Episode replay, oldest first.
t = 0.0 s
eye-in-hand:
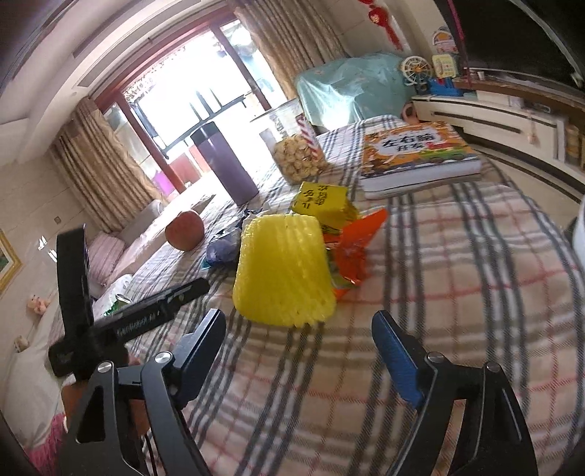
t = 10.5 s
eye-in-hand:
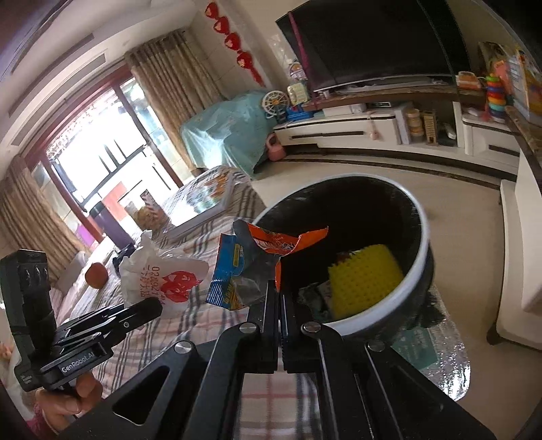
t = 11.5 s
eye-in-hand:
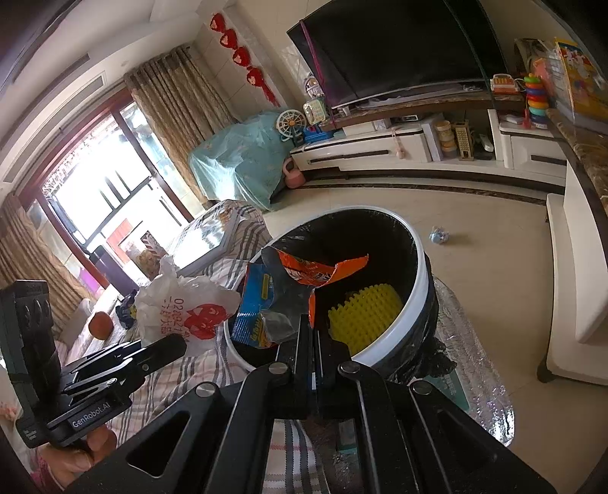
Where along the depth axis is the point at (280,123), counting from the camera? about 166.1 centimeters
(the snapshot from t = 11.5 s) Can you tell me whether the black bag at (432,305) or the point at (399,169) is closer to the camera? the black bag at (432,305)
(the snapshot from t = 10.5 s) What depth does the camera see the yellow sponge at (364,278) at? about 20.3 centimeters
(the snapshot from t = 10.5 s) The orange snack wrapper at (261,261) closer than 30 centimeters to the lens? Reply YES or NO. YES
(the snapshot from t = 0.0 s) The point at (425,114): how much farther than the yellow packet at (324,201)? about 104.6 centimeters
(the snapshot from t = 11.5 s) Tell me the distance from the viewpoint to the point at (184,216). about 247.7 centimeters
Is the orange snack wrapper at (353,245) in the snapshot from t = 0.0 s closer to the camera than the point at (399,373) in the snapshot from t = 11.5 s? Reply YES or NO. NO
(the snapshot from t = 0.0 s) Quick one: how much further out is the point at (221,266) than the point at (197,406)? about 14.4 centimeters
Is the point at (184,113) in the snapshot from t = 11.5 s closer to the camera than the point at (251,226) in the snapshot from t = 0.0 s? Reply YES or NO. NO
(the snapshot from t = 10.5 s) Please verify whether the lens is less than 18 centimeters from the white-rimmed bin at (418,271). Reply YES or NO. YES
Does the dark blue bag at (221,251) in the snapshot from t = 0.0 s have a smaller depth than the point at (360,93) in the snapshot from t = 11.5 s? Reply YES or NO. YES
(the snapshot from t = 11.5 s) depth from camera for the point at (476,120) about 83.7 centimeters
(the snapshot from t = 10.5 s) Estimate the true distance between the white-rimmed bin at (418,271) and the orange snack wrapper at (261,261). about 11.5 centimeters
